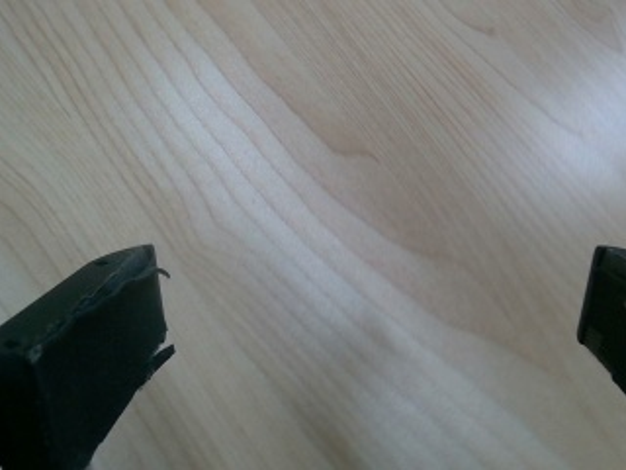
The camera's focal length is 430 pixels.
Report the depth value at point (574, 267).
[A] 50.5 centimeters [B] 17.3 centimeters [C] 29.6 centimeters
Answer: B
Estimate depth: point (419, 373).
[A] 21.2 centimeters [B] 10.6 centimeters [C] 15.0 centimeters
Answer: C
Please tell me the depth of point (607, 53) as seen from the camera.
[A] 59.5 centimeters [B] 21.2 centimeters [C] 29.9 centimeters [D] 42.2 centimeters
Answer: B
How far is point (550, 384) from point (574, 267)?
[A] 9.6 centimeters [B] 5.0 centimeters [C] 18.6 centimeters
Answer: B
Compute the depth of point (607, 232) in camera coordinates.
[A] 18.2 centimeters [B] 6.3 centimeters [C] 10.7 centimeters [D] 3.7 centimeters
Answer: A
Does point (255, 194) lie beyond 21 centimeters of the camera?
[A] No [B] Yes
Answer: A
